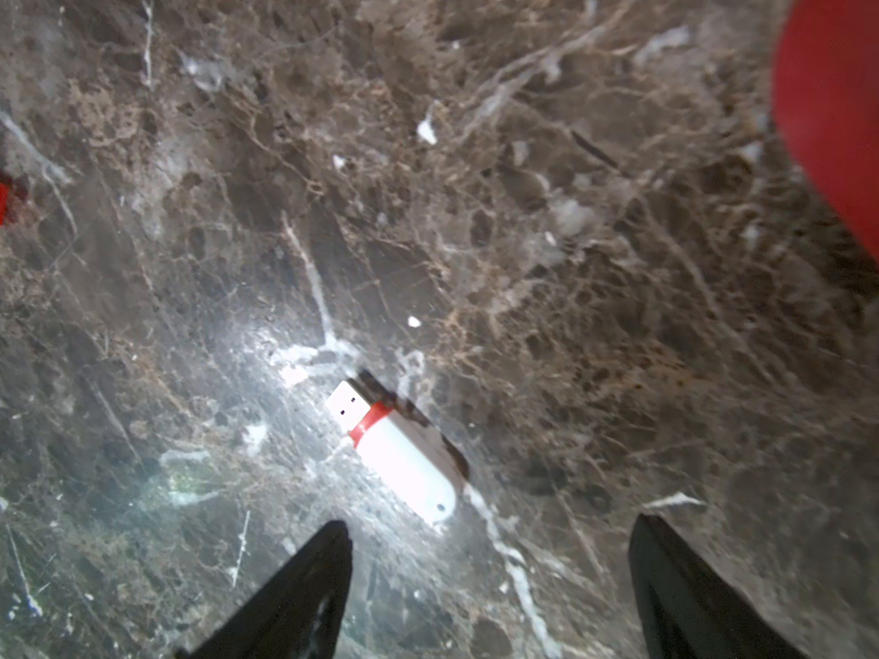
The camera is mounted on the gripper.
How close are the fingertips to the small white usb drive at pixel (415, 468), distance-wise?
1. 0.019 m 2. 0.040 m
2
